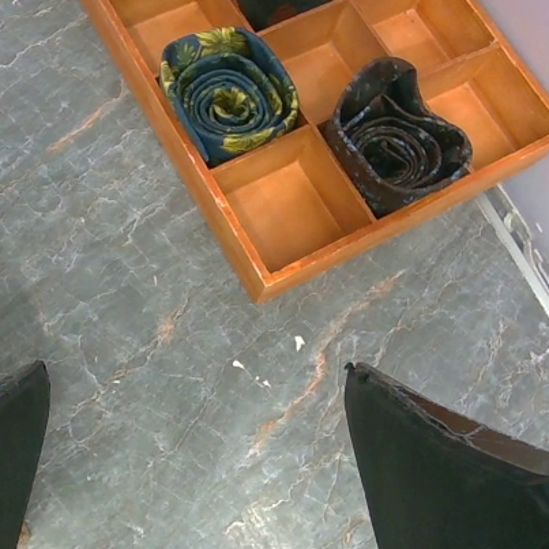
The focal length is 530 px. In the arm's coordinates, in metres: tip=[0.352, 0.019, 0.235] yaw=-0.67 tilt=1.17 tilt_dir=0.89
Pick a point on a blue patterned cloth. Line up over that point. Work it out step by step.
Blue patterned cloth: pixel (233, 96)
Where the gripper would land: (188, 437)
Offset right in the image ≈ 0.031 m
Offset up in the image ≈ 0.239 m
Image right, in the arm's axes = (cos(yaw), sin(yaw)) = (cos(-0.67), sin(-0.67)) = (0.784, -0.621)
Image up, in the arm's axes = (-sin(yaw), cos(yaw)) = (0.621, 0.784)
Move = offset right × image right + offset up × image up = 0.031 × (0.784, -0.621) + 0.239 × (0.621, 0.784) = (0.173, 0.168) m
Target = tip + move = (0.352, 0.019) + (0.173, 0.168) = (0.525, 0.187) m
Length of the move = √(0.173² + 0.168²) = 0.241 m
Lined up already (within 0.02 m)? 0.241 ≥ 0.02, so no
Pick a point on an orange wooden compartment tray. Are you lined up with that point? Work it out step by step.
Orange wooden compartment tray: pixel (285, 211)
Where the gripper would land: (188, 437)
Offset right in the image ≈ 0.073 m
Offset up in the image ≈ 0.166 m
Image right, in the arm's axes = (cos(yaw), sin(yaw)) = (cos(-0.67), sin(-0.67)) = (0.784, -0.621)
Image up, in the arm's axes = (-sin(yaw), cos(yaw)) = (0.621, 0.784)
Move = offset right × image right + offset up × image up = 0.073 × (0.784, -0.621) + 0.166 × (0.621, 0.784) = (0.160, 0.085) m
Target = tip + move = (0.352, 0.019) + (0.160, 0.085) = (0.512, 0.104) m
Length of the move = √(0.160² + 0.085²) = 0.181 m
Lined up (within 0.02 m)? 0.181 ≥ 0.02, so no
